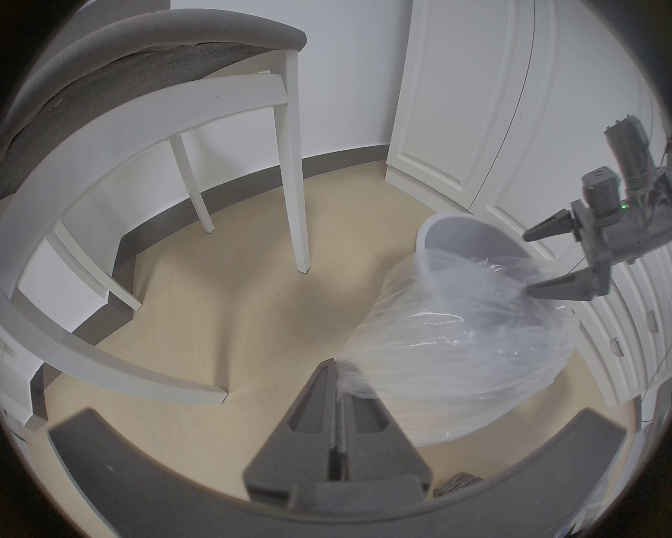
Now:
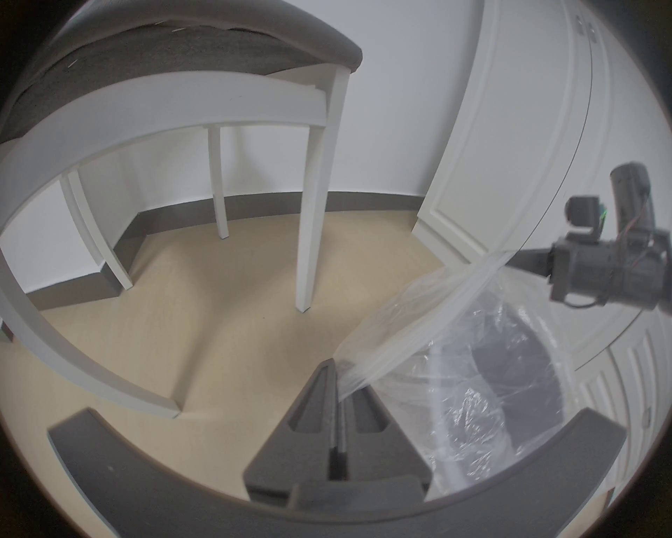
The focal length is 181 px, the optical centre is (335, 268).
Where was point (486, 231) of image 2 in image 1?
[453, 164]
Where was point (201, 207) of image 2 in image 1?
[178, 211]
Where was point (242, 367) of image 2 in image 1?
[268, 334]
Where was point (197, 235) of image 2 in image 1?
[186, 237]
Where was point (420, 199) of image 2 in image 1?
[385, 147]
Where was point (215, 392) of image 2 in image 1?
[252, 364]
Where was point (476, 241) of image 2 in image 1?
[446, 174]
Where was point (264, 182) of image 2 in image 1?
[233, 168]
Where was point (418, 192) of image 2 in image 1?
[382, 141]
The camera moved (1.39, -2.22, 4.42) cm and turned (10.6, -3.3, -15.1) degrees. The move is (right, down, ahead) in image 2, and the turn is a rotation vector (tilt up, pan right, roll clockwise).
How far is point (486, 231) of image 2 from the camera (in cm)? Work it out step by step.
Same point in image 1: (453, 164)
Lens distortion: too large to triangulate
Estimated depth ≈ 46.7 cm
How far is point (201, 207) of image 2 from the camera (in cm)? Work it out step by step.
Same point in image 1: (178, 211)
Lens distortion: too large to triangulate
Estimated depth ≈ 51.4 cm
